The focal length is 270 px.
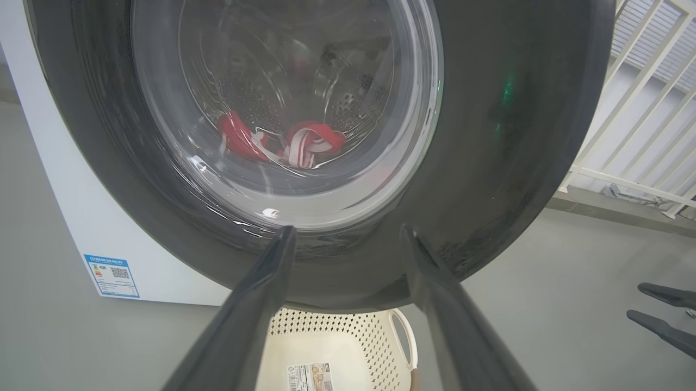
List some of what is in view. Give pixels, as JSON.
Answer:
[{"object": "red clothes", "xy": [304, 144]}]

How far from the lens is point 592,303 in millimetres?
807

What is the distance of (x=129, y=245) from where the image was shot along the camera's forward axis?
0.409 metres

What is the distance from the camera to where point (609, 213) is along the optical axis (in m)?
1.228

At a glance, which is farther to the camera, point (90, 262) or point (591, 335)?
point (591, 335)

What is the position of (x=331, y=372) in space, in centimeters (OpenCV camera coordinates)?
(-2.8, 33.4, 48.1)

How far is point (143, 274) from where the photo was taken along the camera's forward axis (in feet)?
1.479

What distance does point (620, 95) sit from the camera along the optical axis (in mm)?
1091

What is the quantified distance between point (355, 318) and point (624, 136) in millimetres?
1524

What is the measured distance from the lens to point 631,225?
127.1 cm

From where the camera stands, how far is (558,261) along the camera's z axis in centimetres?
95.1

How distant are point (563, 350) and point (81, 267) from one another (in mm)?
1137

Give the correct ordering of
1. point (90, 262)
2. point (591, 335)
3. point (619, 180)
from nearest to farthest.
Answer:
point (90, 262) → point (591, 335) → point (619, 180)

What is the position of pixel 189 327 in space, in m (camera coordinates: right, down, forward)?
(-0.298, 0.260, 0.492)

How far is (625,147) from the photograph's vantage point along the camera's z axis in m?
1.198

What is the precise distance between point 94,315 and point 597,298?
134.8 centimetres

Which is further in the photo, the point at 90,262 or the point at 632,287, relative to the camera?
the point at 632,287

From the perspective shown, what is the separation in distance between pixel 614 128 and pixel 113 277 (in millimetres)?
1828
